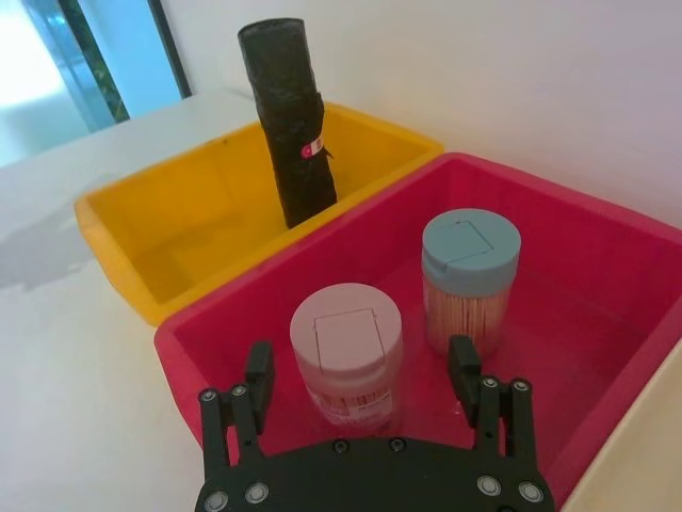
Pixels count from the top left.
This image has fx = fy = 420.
How much more remote from the camera is the blue-lidded jar seen at (470, 278) than the pink-lidded jar seen at (347, 351)?
31 millimeters
depth of the spot at pixel (563, 208)
256 millimeters
Please tell me the depth of the spot at pixel (247, 132) as seen from the camera.
387 millimeters
